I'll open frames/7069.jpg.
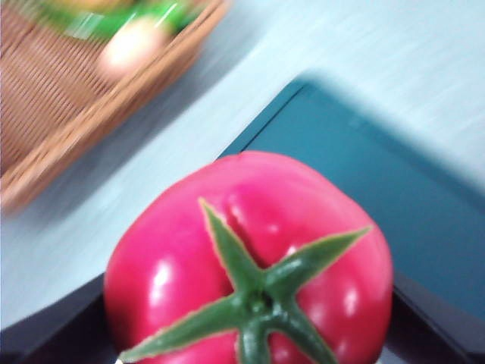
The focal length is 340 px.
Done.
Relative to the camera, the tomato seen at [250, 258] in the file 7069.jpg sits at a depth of 0.080 m.
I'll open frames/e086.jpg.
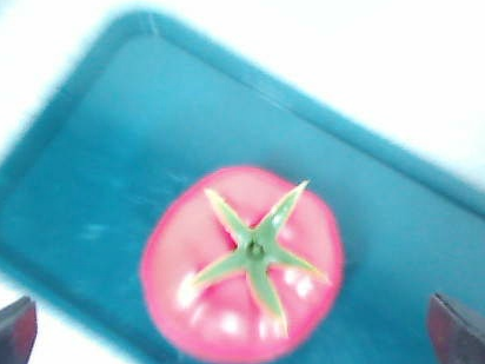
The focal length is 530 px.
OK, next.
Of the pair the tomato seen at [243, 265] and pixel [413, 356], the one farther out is pixel [413, 356].
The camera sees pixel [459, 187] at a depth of 0.266 m.
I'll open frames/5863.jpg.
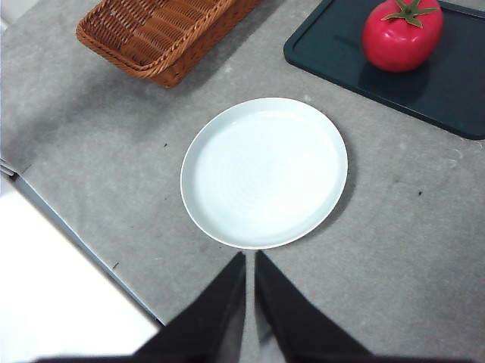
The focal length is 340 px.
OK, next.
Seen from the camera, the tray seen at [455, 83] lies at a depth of 0.372 m.
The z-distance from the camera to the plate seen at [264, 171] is 0.385 m.
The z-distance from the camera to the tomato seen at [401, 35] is 0.346 m.
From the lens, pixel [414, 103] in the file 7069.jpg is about 0.324 m away.
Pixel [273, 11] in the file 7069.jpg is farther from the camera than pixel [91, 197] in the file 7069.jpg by 0.067 m.
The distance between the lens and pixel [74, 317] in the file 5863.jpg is 0.369 m.
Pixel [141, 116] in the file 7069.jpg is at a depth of 0.325 m.
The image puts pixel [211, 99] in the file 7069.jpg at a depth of 0.330 m.
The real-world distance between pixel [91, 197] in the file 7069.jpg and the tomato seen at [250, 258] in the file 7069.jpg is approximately 0.258 m.
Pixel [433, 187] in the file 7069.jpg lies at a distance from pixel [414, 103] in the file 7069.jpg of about 0.084 m.
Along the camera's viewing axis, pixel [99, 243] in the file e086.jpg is 0.259 m out.
